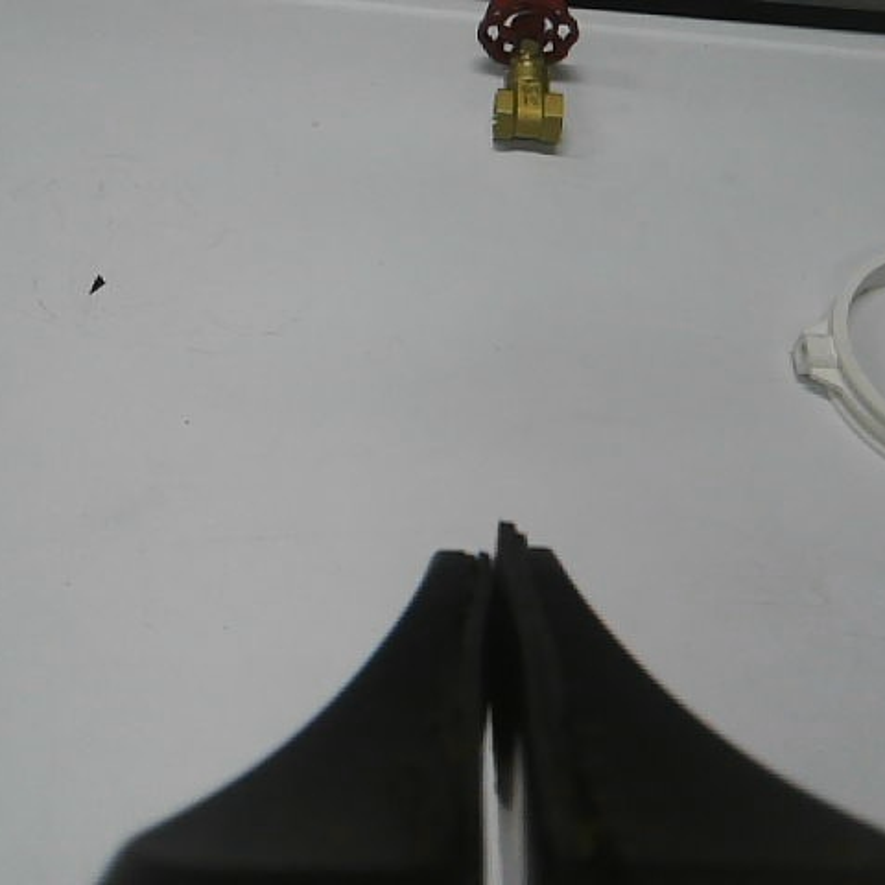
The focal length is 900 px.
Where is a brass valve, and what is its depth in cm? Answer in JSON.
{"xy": [528, 111], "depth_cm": 44.8}
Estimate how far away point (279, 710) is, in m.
0.300
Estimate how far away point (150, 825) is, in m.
0.277
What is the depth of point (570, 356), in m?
0.392
